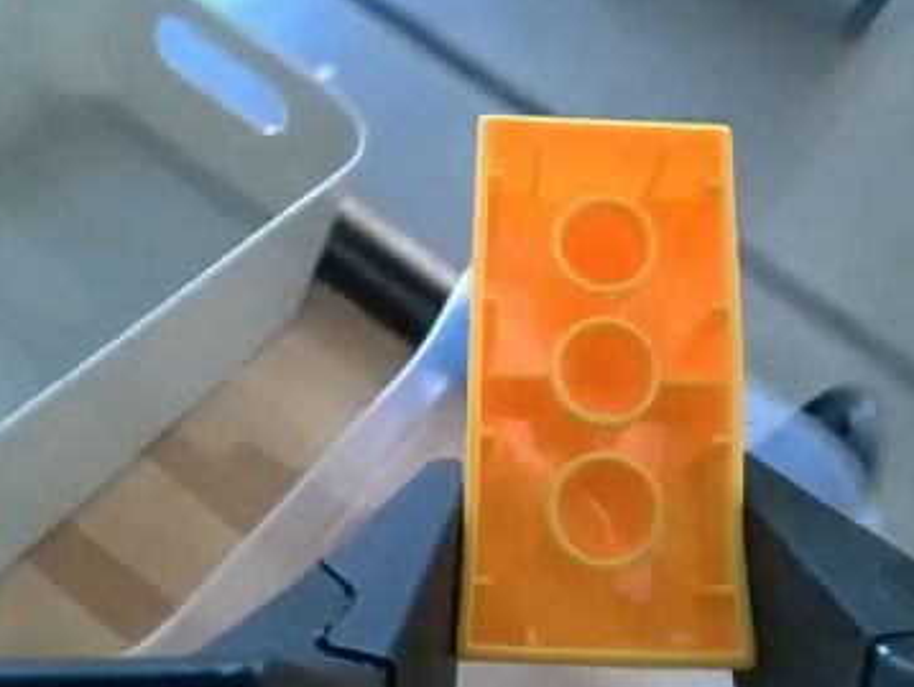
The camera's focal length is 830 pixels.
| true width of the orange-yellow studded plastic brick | 3.1 centimetres |
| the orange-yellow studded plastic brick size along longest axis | 6.4 centimetres |
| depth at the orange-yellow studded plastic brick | 8.9 centimetres |
